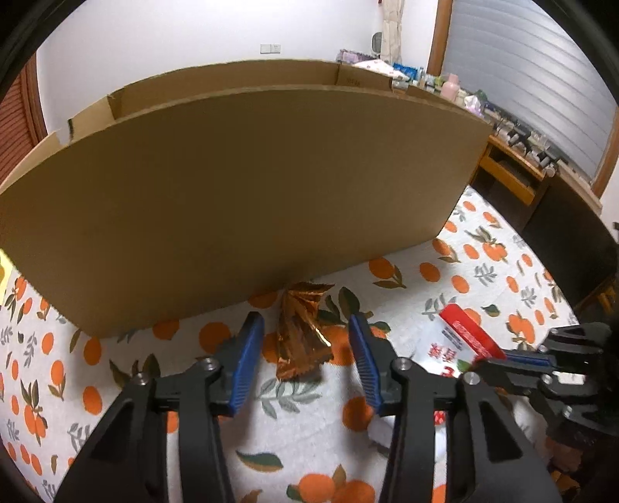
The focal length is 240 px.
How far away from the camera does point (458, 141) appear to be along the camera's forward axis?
4.32 inches

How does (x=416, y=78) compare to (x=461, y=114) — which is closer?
(x=461, y=114)

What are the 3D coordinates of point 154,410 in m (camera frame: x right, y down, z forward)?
(-0.051, 0.051, 0.054)

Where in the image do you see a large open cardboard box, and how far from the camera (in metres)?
(239, 187), 0.083 metres

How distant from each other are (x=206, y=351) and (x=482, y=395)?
0.139 m

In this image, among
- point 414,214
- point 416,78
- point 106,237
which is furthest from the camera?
point 416,78

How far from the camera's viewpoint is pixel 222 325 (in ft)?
0.450

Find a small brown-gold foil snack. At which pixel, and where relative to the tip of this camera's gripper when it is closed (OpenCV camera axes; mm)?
(301, 334), offset (-3, 6, -10)

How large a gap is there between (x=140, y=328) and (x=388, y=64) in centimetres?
213.5

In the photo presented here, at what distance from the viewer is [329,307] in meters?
0.152

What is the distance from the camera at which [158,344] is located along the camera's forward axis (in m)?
0.122

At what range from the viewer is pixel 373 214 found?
0.133m

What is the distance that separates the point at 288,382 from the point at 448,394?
8.5 centimetres

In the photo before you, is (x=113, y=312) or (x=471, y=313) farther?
(x=471, y=313)

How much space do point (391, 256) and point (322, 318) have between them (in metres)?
0.081

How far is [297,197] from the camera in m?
0.100

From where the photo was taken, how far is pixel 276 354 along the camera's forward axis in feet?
0.423

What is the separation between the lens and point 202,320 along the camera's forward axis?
13.7cm

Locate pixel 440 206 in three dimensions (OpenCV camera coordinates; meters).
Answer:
(0.104, -0.039, 0.162)
